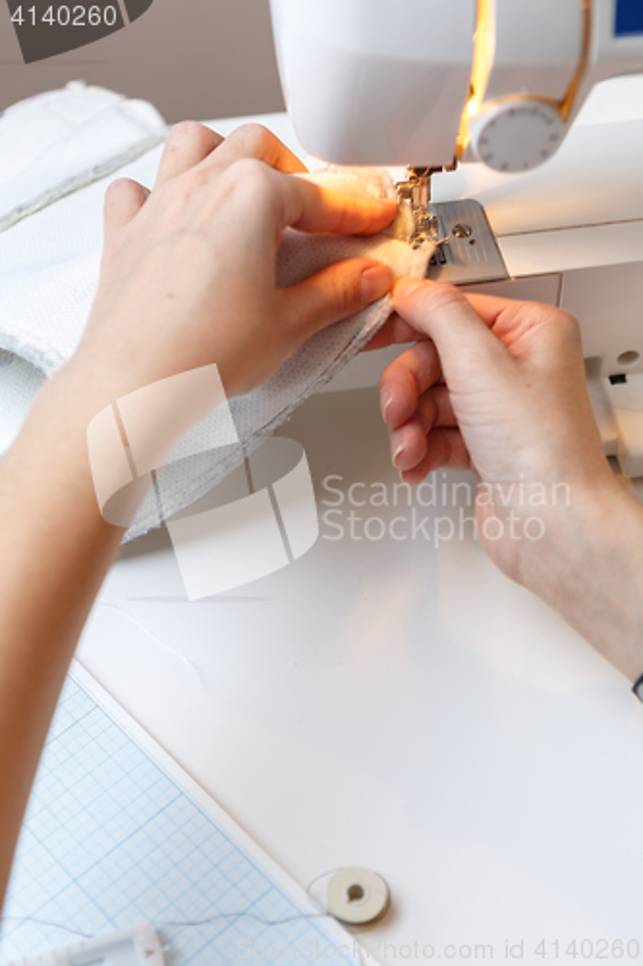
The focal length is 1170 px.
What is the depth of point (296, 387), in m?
0.507
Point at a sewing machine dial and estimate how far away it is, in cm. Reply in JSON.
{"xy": [516, 134], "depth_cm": 44.6}
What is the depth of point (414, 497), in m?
0.587
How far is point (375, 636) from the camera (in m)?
0.530
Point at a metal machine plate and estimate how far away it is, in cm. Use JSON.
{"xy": [464, 246], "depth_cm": 53.0}
